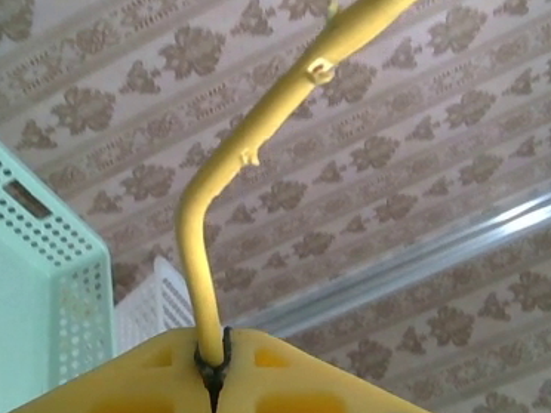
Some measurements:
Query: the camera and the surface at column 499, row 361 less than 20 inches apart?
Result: No
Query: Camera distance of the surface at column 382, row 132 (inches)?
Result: 30.3 inches
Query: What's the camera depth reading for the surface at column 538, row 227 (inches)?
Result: 38.7 inches
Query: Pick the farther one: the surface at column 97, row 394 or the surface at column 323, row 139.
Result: The surface at column 323, row 139
